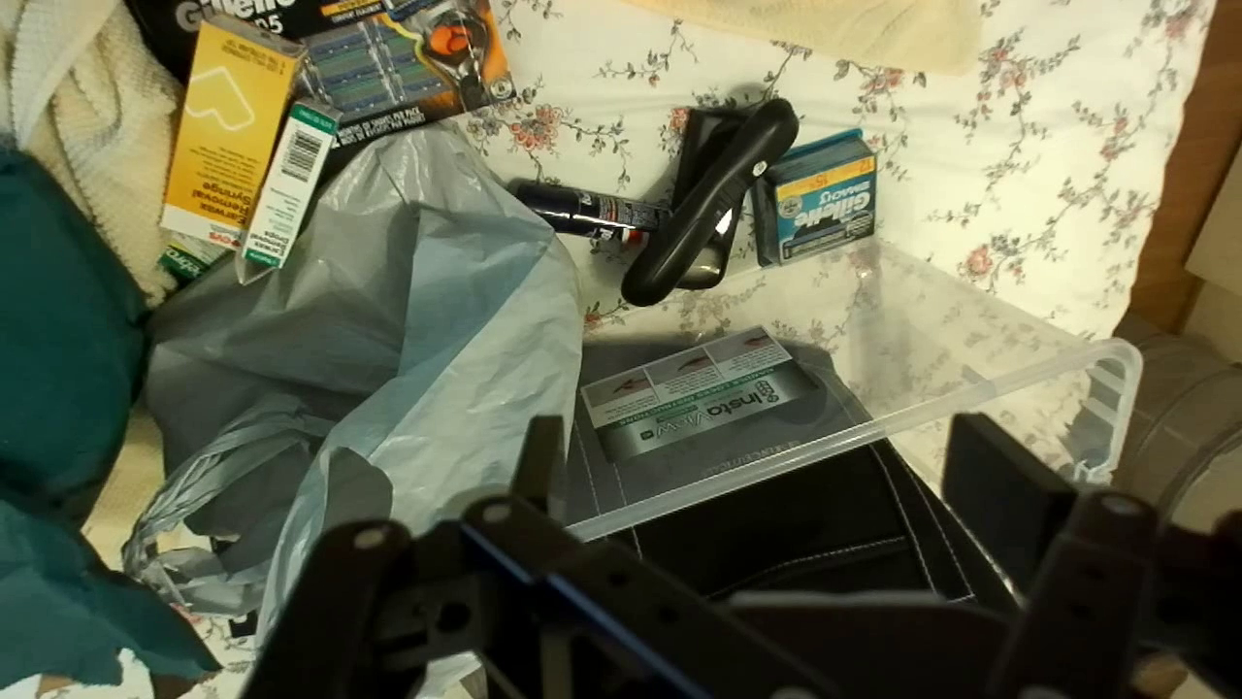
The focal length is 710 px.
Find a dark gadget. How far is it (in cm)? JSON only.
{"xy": [702, 148], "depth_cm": 56.0}
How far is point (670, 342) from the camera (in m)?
0.68
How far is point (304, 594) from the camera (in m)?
0.10
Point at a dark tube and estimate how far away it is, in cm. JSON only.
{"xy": [586, 209], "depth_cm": 55.8}
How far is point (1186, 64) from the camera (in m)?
0.62
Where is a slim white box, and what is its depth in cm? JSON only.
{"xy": [289, 184], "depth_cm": 44.1}
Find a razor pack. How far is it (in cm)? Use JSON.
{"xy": [388, 73], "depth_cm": 46.8}
